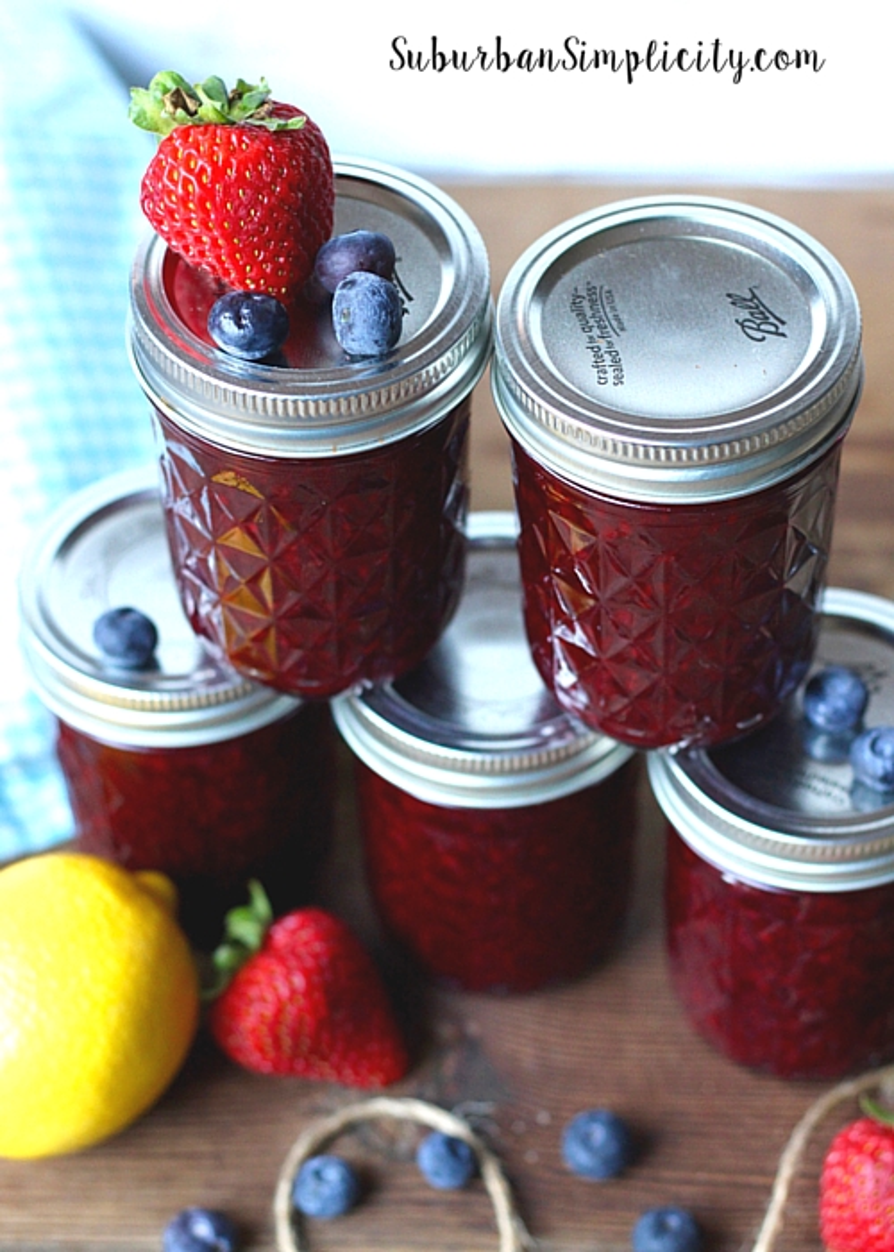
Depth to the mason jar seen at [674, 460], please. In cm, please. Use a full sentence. The estimated depth of the mason jar seen at [674, 460] from the camera is 45.3 centimetres.
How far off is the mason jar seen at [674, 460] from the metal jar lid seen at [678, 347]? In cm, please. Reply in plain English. Straight-line distance, the metal jar lid seen at [678, 347] to the mason jar seen at [674, 460]: 3.5 centimetres.
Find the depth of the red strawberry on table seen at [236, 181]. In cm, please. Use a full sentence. Measured from the camera, the red strawberry on table seen at [236, 181] is 45.5 centimetres away.
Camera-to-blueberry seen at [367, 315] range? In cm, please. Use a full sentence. The distance between the lens and the blueberry seen at [367, 315] is 46.1 centimetres.
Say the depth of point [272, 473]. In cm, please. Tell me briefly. Along the camera's viewing axis, point [272, 473] is 47.2 centimetres out.
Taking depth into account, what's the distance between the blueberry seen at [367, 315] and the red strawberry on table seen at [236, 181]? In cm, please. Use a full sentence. The blueberry seen at [367, 315] and the red strawberry on table seen at [236, 181] are 3.6 centimetres apart.
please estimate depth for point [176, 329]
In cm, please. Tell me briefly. Point [176, 329] is at a depth of 47.8 centimetres.
